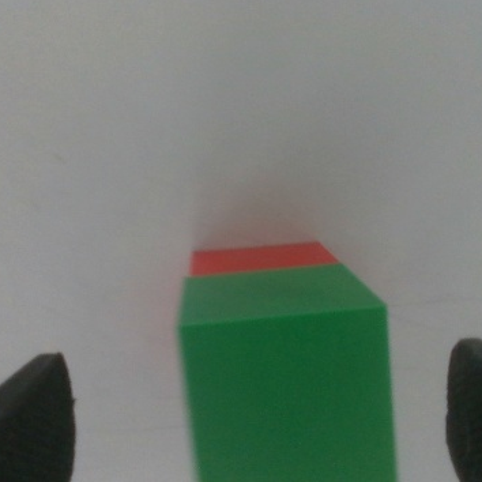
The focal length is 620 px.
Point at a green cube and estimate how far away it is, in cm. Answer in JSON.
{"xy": [283, 338], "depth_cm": 13.6}
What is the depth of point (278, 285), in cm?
16.7
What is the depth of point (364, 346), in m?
0.15
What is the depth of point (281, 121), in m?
0.21
